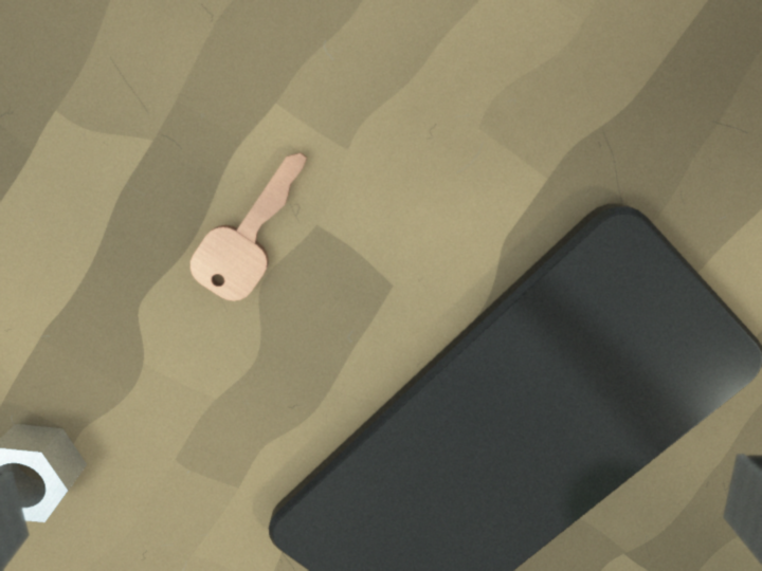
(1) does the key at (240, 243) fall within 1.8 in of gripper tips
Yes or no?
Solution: No.
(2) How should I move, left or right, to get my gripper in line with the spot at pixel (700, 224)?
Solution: Right.
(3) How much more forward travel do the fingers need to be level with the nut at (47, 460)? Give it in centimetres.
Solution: 8.6 cm.
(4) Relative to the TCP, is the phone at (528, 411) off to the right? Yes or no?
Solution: Yes.
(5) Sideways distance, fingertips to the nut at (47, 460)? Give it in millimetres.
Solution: Left by 99 mm.
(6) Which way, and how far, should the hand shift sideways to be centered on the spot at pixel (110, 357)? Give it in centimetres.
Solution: Left by 8.2 cm.
